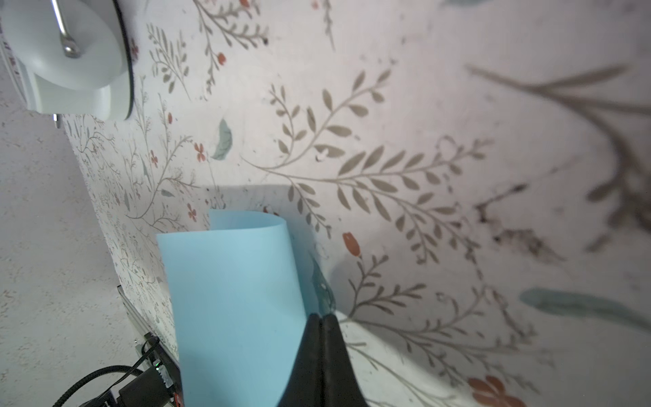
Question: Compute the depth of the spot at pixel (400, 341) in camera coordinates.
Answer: Roughly 3.5 inches

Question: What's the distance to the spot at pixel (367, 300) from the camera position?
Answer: Roughly 3.6 inches

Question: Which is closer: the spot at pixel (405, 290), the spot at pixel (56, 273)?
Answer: The spot at pixel (405, 290)

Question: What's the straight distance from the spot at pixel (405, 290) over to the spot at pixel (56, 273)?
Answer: Roughly 29.2 inches

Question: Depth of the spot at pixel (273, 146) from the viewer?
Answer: Roughly 4.0 inches

